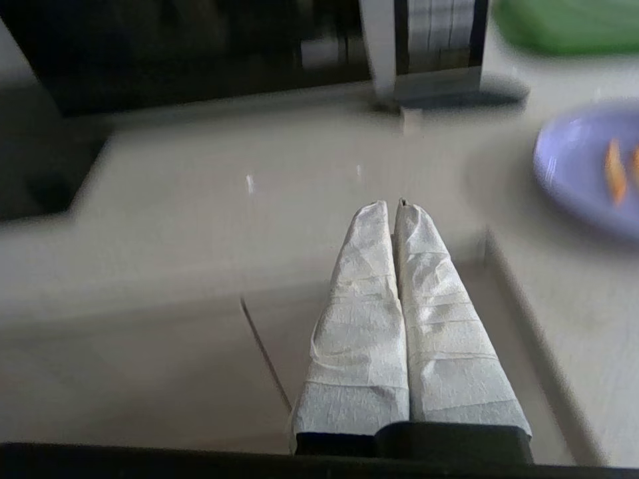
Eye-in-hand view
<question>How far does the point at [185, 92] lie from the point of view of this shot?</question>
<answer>The point at [185, 92] lies at roughly 47.8 centimeters from the camera.</answer>
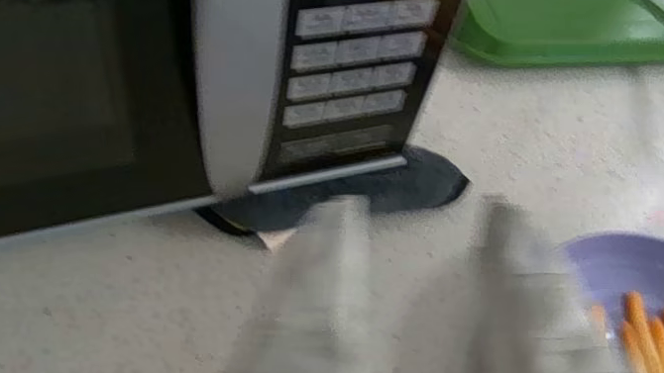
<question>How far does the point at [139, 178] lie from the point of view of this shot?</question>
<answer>The point at [139, 178] lies at roughly 31.6 centimeters from the camera.</answer>
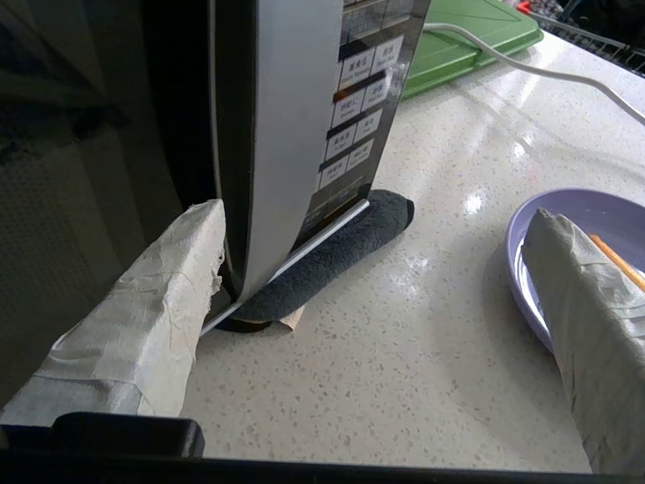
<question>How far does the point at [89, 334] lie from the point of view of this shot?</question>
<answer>The point at [89, 334] lies at roughly 8.0 centimeters from the camera.</answer>
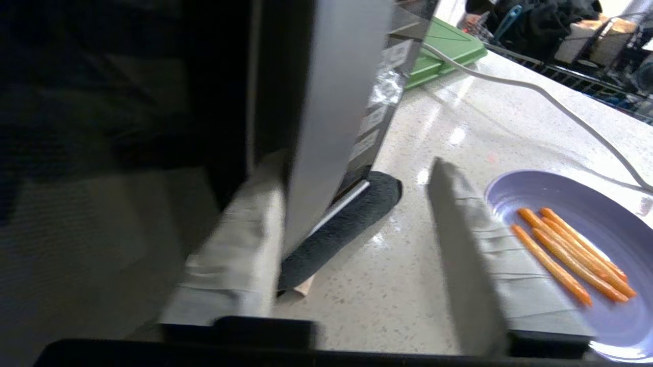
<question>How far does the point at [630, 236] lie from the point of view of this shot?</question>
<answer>The point at [630, 236] lies at roughly 32.6 centimeters from the camera.</answer>
